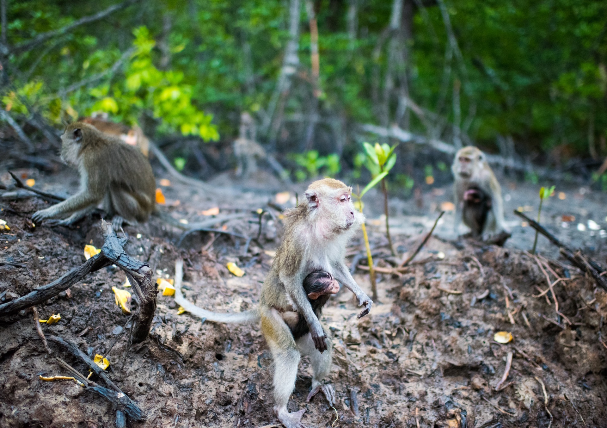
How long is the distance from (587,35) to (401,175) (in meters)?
5.66

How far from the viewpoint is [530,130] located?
14125 mm

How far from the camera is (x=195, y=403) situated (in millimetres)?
3244

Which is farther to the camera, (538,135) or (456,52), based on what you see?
(538,135)

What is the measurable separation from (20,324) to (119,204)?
174 centimetres

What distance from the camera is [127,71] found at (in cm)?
718

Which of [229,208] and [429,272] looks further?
[229,208]

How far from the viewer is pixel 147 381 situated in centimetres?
322

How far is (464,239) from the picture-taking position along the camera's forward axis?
18.7 feet

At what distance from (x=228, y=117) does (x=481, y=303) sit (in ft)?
32.4

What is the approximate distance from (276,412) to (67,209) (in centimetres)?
279

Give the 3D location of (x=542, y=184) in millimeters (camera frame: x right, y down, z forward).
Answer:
(5977, -742, 10500)

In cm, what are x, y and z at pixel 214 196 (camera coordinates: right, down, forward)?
(-166, -32, 786)

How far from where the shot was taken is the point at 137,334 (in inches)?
126

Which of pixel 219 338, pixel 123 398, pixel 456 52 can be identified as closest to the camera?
pixel 123 398

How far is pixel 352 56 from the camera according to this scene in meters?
11.8

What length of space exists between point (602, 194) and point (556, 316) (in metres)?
6.63

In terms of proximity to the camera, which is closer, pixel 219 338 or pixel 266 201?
pixel 219 338

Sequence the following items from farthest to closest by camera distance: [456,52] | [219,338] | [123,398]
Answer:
1. [456,52]
2. [219,338]
3. [123,398]

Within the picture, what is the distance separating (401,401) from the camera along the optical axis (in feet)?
12.1

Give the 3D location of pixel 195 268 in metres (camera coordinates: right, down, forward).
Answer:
(-1.14, 0.58, 4.47)

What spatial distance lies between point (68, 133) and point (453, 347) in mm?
4575

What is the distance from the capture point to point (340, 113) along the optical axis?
11.5 meters
